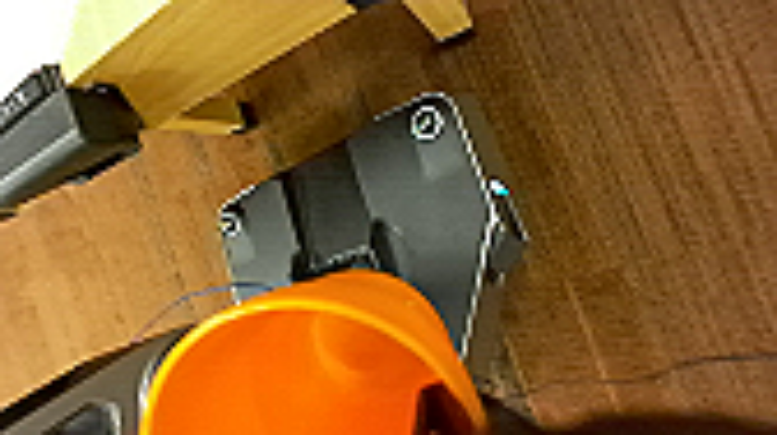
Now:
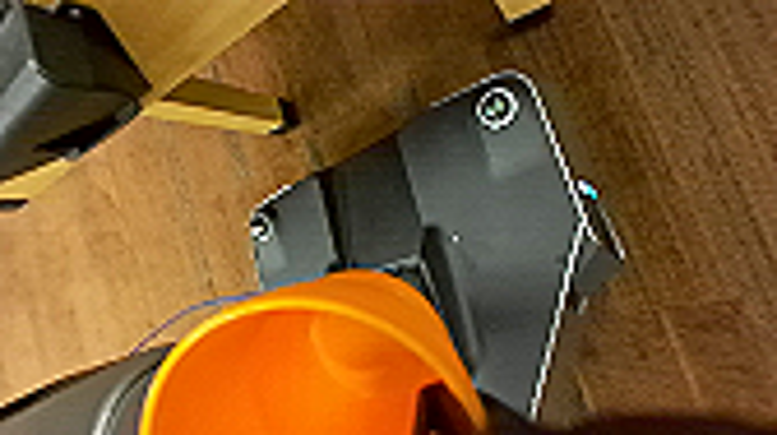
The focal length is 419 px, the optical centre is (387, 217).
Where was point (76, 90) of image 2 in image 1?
[107, 147]
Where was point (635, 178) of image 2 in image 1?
[544, 173]
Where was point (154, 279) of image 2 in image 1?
[120, 273]
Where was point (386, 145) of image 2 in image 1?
[337, 150]
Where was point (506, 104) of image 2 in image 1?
[433, 121]
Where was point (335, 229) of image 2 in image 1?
[297, 224]
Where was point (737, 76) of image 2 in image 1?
[617, 91]
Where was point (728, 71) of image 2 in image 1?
[610, 87]
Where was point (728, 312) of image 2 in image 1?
[612, 278]
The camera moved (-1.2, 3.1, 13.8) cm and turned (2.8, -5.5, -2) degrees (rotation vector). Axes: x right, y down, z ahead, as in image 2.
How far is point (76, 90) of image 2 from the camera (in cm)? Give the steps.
In image 1: (107, 147)
Lens distortion: small
With the camera's turn undone = (107, 147) rotated by (-2.8, 5.5, 2) degrees = (166, 163)
Shift in x = 166 - 76 = 90 px
Pixels from centre = 166 - 387 = -221 px
Depth = (focal length * move right - pixels from centre * move ahead) / shift = (419 * (-1.2) - (-221) * 13.8) / 90 = (-502.8 - (-3049.8)) / 90 = 2547 / 90 = 28.3 cm
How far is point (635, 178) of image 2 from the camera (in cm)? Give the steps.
In image 1: (544, 173)
Lens distortion: small
With the camera's turn undone = (544, 173) rotated by (-2.8, 5.5, 2) degrees = (592, 199)
Shift in x = 592 - 635 = -43 px
Pixels from centre = 592 - 387 = 205 px
Depth = (focal length * move right - pixels from centre * move ahead) / shift = (419 * (-1.2) - 205 * 13.8) / (-43) = (-502.8 - 2829) / (-43) = -3331.8 / (-43) = 77.5 cm
